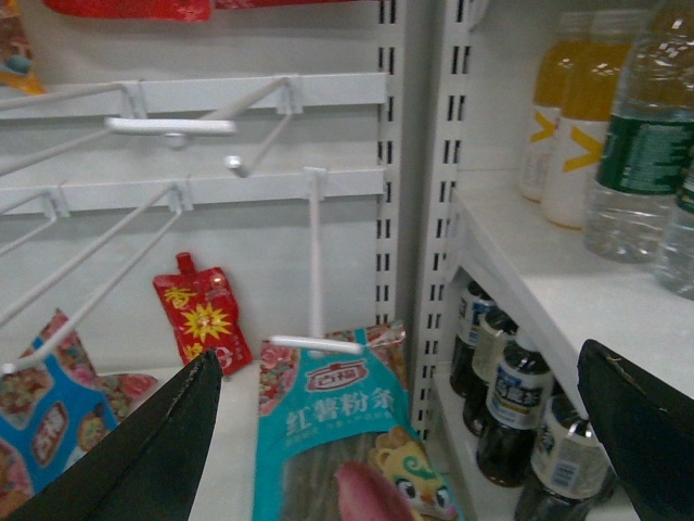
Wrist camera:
Query: Where along the depth axis is the small red pouch at (203, 319), counting from the camera?
A) 186.5 centimeters B) 56.4 centimeters C) 339.3 centimeters D) 102.6 centimeters
Result: B) 56.4 centimeters
Query: Need to know if the spot at (422, 363) is further from the camera than the spot at (445, 244).
A) Yes B) No
Result: A) Yes
Query: What's the range from the camera to the teal snack bag at (337, 435)?
A) 45.4 centimeters B) 95.0 centimeters
Result: A) 45.4 centimeters
Query: What depth would a depth sensor at the camera report for the spot at (155, 449)?
A) 7.1 centimeters B) 2.4 centimeters C) 5.0 centimeters D) 3.5 centimeters
Result: A) 7.1 centimeters
Query: What's the distance from my viewpoint to the spot at (498, 71)?
A) 12.6 centimeters B) 46.7 centimeters C) 24.3 centimeters D) 89.9 centimeters
Result: B) 46.7 centimeters
Query: Estimate the real-world distance between the small red pouch at (203, 319) and the teal snack bag at (337, 435).
A) 2.9 centimeters B) 5.8 centimeters C) 11.7 centimeters D) 23.6 centimeters
Result: D) 23.6 centimeters
